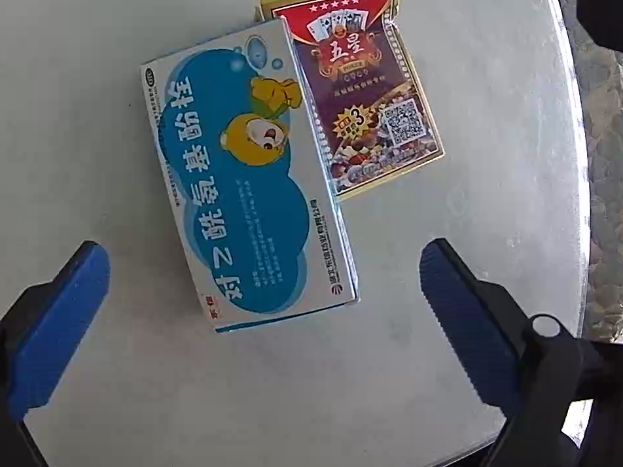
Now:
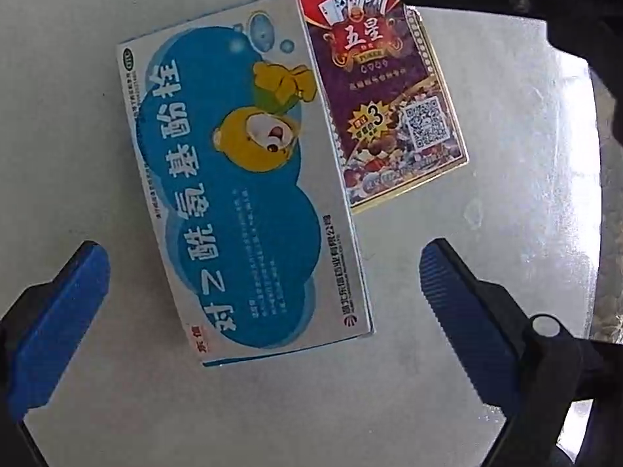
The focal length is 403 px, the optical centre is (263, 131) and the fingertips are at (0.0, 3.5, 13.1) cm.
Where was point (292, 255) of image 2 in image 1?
[287, 233]
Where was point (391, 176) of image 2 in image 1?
[372, 168]
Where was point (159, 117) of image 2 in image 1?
[176, 124]
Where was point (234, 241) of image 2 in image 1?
[239, 222]
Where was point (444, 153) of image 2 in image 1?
[420, 147]
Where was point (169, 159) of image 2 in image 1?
[185, 158]
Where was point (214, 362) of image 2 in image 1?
[225, 328]
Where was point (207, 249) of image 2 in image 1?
[217, 230]
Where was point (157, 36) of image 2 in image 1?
[173, 57]
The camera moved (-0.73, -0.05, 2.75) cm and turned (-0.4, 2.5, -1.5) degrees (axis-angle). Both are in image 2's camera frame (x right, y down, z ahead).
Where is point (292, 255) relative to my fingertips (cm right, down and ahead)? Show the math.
Same point in image 1: (287, 233)
Lens distortion: small
Corrected for the turn = (287, 233) rotated by (0.4, -2.5, 1.5) degrees = (267, 230)
Shift in x = 267 - 292 = -25 px
Pixels from centre = 267 - 263 = 4 px
Depth = (focal length · move right - pixels from centre · move ahead) / shift = (403 · (-0.73) - 4 · 2.75) / (-25) = (-294.19 - 11) / (-25) = -305.19 / (-25) = 12.2 cm
Right of the camera = (x - centre x) · depth / focal length = (292 - 263) · 12.2 / 403 = 0.9 cm
Down from the camera = (y - centre y) · depth / focal length = (255 - 131) · 12.2 / 403 = 3.8 cm
Offset = (right, down, depth) - fingertips = (0.9, 3.8, 12.2) - (0.0, 3.5, 13.1) = (0.9, 0.3, -0.9) cm
Between the fingers? yes
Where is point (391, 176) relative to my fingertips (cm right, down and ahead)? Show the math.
Same point in image 1: (372, 168)
Lens distortion: small
Corrected for the turn = (372, 168) rotated by (0.4, -2.5, 1.5) degrees = (352, 167)
Shift in x = 352 - 391 = -39 px
Pixels from centre = 352 - 263 = 89 px
Depth = (focal length · move right - pixels from centre · move ahead) / shift = (403 · (-0.73) - 89 · 2.75) / (-39) = (-294.19 - 244.75) / (-39) = -538.94 / (-39) = 13.8 cm
Right of the camera ≈ 4.6 cm
Down from the camera ≈ 1.6 cm
Offset = (right, down, depth) - fingertips = (4.6, 1.6, 13.8) - (0.0, 3.5, 13.1) = (4.6, -1.9, 0.7) cm
Between the fingers? maybe
